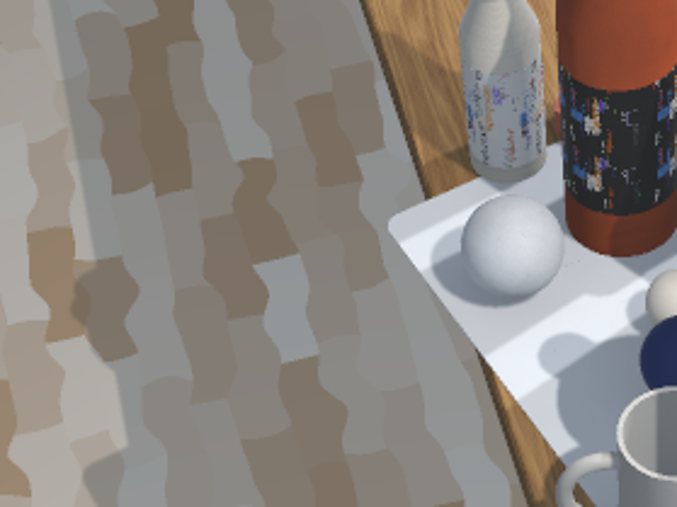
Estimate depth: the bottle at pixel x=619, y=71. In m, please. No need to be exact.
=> 1.3
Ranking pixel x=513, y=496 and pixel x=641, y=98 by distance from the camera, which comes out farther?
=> pixel x=513, y=496
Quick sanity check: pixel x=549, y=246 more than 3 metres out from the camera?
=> No
